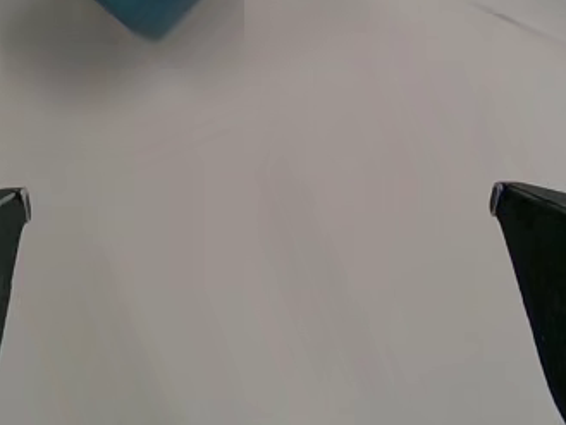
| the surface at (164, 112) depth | 10.7 inches. |
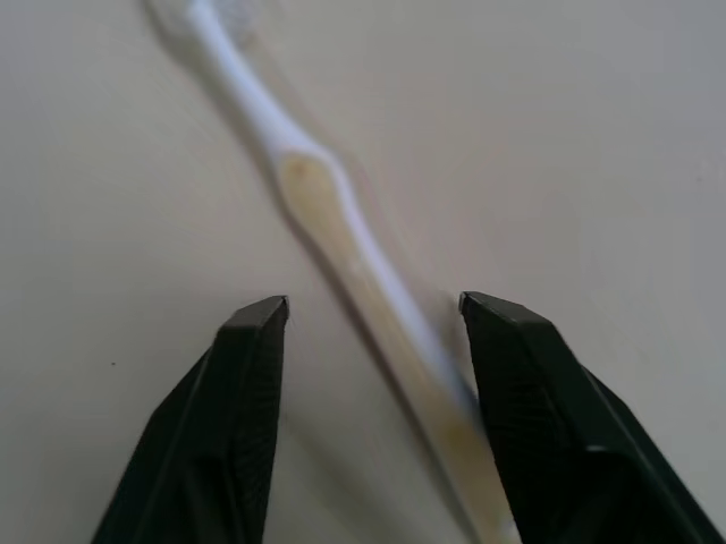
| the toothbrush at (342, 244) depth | 4.0 inches. |
